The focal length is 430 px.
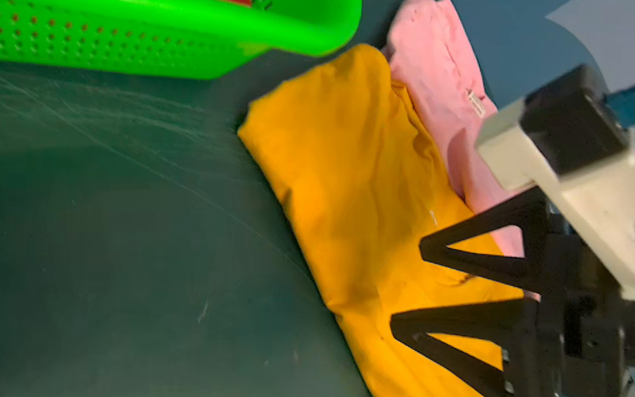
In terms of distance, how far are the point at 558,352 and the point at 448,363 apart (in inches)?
2.35

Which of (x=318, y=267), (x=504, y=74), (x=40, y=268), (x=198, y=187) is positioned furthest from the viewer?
(x=504, y=74)

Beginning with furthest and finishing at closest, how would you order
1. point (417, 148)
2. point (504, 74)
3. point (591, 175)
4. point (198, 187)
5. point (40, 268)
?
1. point (504, 74)
2. point (417, 148)
3. point (198, 187)
4. point (591, 175)
5. point (40, 268)

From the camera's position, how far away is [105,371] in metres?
0.19

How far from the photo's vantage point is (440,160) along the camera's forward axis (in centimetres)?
47.1

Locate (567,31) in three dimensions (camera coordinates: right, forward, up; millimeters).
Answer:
(311, 655, 207)

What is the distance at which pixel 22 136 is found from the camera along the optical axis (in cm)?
18.0

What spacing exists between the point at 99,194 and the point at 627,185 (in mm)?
226

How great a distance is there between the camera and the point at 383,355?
319 mm

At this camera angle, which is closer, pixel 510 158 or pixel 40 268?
pixel 40 268

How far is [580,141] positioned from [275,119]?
6.44 inches

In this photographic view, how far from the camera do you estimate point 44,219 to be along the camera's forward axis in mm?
180

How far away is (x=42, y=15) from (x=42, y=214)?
0.09 metres

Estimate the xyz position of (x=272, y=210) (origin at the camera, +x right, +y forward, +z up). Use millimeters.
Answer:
(-32, 294, -8)

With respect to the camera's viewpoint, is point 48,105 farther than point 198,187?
No

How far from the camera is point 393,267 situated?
1.204ft

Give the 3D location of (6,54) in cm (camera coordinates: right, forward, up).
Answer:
(-14.0, 16.6, 6.1)

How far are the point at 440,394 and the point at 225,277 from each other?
7.48 inches

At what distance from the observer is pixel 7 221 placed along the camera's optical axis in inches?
6.59

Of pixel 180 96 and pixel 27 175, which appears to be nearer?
pixel 27 175

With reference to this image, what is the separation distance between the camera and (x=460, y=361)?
0.27 meters

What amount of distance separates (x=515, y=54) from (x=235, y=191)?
559 millimetres

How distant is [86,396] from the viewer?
178 mm
